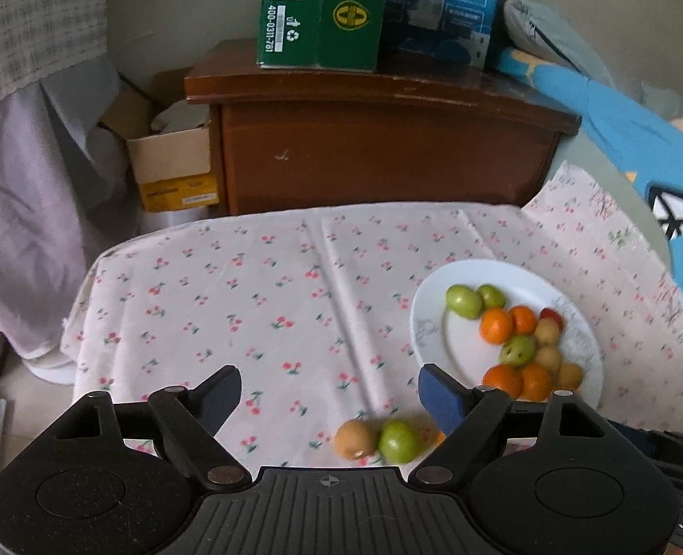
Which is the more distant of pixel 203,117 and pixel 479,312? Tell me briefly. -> When pixel 203,117 and pixel 479,312 are compared by camera distance, the farther is pixel 203,117.
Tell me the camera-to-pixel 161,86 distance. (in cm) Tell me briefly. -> The camera sees pixel 161,86 at a depth of 59.8 cm.
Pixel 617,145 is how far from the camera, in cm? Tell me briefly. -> Along the camera's viewing axis, pixel 617,145 is 32.3 cm out.
